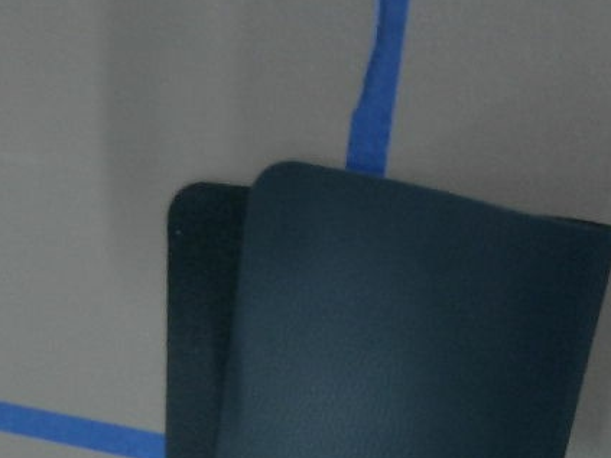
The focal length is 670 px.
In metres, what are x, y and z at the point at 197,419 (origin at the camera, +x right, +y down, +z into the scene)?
(-0.031, 0.055, 0.190)

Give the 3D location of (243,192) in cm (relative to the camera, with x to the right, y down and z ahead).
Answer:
(-1.6, -0.9, 17.4)

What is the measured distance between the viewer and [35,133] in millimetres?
186

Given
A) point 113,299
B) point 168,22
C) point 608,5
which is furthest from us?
point 113,299

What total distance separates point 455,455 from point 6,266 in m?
0.136

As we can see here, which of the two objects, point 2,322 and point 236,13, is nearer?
point 236,13

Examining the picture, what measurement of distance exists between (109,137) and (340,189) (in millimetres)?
64

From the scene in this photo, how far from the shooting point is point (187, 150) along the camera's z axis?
0.580 feet

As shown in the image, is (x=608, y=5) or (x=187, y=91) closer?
(x=608, y=5)

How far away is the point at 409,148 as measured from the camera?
16.4 cm

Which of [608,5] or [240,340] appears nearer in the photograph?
[608,5]

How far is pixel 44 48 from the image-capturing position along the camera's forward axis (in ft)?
0.591

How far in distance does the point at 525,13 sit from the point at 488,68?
0.046ft

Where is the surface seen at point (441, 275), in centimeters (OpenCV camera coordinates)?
(3.2, 1.1, 15.7)

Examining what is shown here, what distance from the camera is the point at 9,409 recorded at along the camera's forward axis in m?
0.207

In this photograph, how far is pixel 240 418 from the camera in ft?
0.589

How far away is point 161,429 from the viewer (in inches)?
7.74

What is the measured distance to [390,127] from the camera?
0.537ft

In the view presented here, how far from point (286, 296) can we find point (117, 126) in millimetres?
63

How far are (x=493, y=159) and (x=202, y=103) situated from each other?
74mm

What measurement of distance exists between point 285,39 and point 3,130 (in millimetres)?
82

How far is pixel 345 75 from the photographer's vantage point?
0.164 meters

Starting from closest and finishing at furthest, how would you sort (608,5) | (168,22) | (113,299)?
(608,5) < (168,22) < (113,299)
